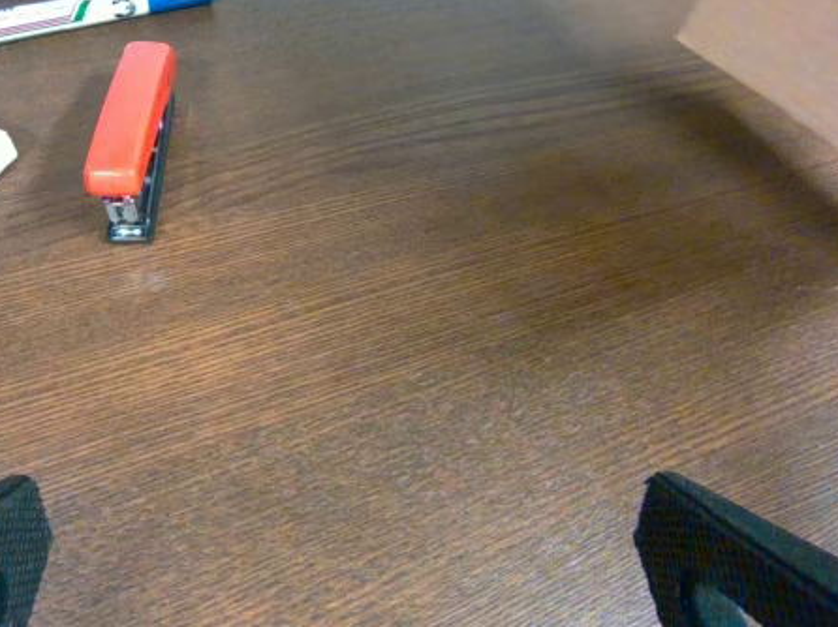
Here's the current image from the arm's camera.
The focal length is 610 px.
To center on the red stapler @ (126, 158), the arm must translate left.
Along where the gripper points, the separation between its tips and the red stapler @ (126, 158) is 0.148 metres.
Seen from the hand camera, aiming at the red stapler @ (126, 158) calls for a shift up.
